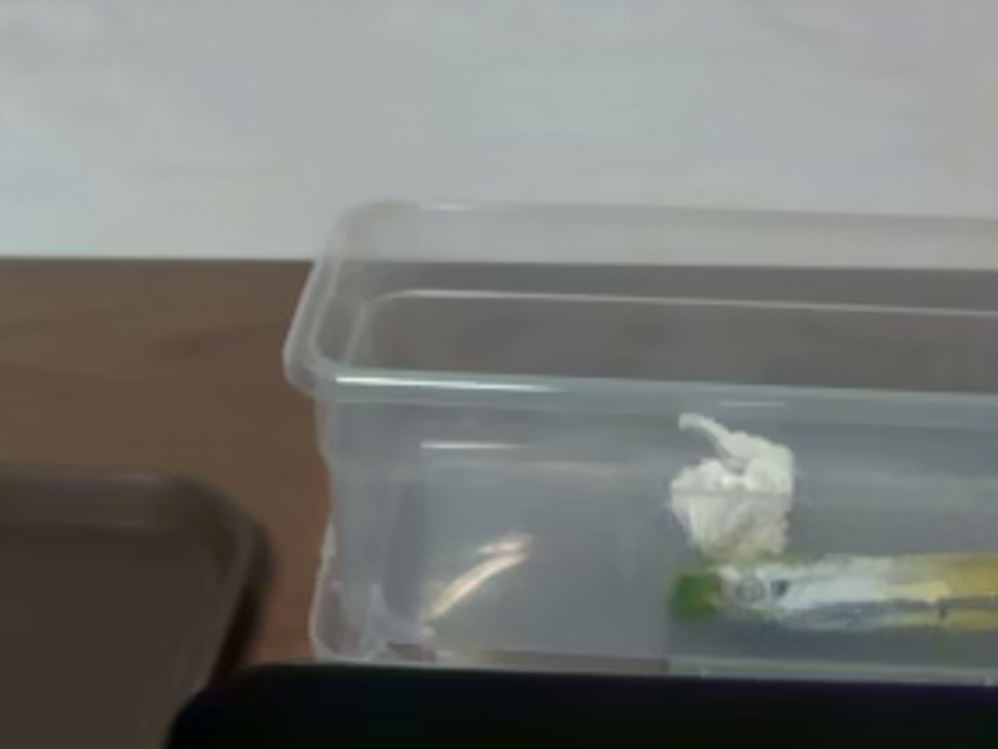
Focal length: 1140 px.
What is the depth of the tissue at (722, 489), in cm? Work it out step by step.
Physical size ≈ 3.5 cm
Opposite edges: (670, 482), (788, 498)
Size in the image = sqrt((788 - 670)^2 + (498 - 482)^2) = 119 px
Distance from the camera = focal length * physical size / size in the image = 1140 * 3.5 / 119 = 33.5 cm
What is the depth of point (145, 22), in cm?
55.3
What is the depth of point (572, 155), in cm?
58.4
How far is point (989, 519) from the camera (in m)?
0.336
